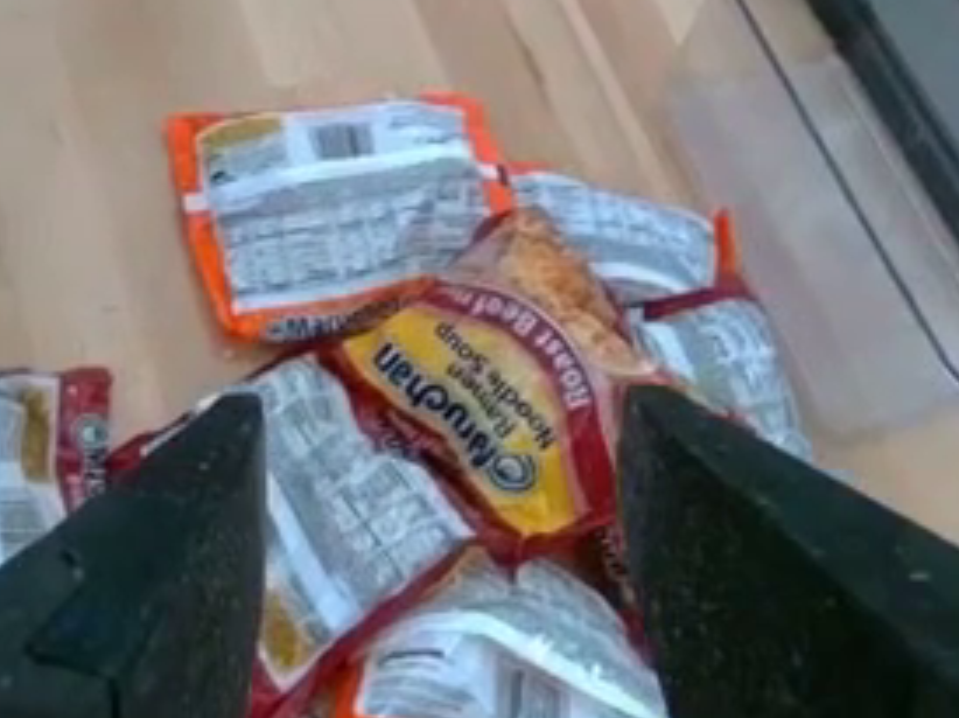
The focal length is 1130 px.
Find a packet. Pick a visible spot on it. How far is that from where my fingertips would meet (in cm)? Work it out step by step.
Where the fingertips would meet: pixel (437, 451), depth ~ 10.9 cm
Packet: pixel (341, 194), depth ~ 50.7 cm
Forward = object depth - fingertip depth = 50.7 - 10.9 = 39.8 cm
Right of the fingertips ~ -0.5 cm
Down from the fingertips ~ -4.7 cm
Distance = sqrt(forward**2 + right**2 + down**2) = sqrt(39.8**2 + (-0.5)**2 + (-4.7)**2) = 40.1 cm
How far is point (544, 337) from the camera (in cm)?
44.2
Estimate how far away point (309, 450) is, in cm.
45.3
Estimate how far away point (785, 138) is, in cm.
50.9
